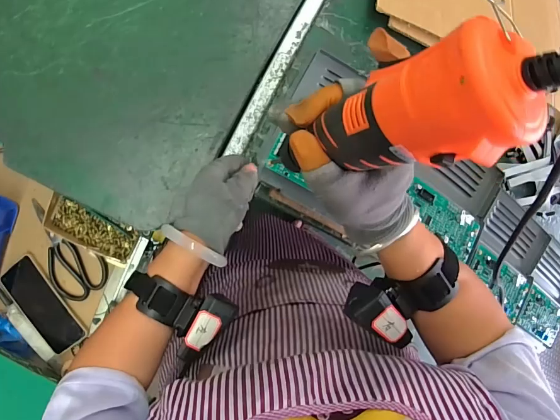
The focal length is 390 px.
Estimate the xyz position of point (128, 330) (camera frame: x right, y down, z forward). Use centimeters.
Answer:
(-13.2, 10.6, 31.0)

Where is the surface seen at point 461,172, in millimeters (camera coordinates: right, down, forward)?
(247, -55, 485)

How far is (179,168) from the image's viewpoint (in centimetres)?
45.2

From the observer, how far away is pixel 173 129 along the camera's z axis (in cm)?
44.5

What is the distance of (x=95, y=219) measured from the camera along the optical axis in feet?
1.61

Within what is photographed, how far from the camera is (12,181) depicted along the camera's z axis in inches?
18.90

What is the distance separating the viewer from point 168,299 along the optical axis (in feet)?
1.06

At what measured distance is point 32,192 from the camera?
19.20 inches

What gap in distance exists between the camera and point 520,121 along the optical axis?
0.321 ft

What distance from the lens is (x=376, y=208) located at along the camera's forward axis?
235 millimetres

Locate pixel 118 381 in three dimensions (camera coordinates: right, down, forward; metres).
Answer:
(-0.133, 0.143, 0.280)

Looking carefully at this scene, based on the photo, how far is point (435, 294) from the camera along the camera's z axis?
284 millimetres
